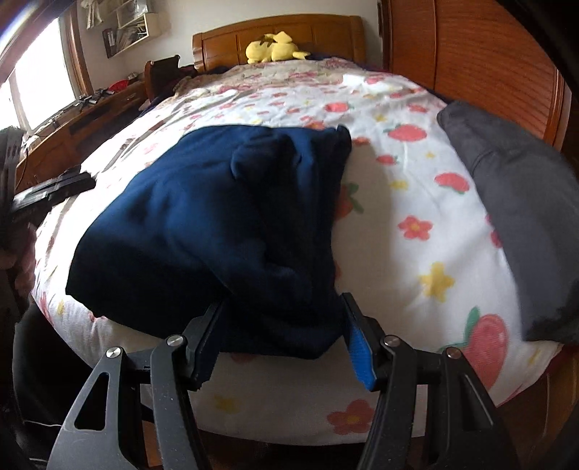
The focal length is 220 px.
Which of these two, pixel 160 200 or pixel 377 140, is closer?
pixel 160 200

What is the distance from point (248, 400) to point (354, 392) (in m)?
0.07

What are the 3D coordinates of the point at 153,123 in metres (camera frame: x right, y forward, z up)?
(-0.480, 0.623, 0.443)

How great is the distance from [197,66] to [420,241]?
2042 mm

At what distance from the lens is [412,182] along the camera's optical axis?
0.22 meters

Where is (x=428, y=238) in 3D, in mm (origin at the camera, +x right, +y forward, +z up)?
(123, 161, 4)

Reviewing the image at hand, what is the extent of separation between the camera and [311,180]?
17.3 cm

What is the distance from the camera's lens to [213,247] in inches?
4.44

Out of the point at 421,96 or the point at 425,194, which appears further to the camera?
the point at 421,96

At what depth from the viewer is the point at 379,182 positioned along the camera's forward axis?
0.23 m

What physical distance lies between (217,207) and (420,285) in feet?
0.48

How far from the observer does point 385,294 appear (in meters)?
0.14

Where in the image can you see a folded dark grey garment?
(514, 188)

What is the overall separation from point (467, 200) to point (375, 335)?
0.20 metres

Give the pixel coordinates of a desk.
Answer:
(72, 119)

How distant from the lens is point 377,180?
0.23 m

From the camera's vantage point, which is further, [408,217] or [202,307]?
[408,217]

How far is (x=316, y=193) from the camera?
6.64 inches

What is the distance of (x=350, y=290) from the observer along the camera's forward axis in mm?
148
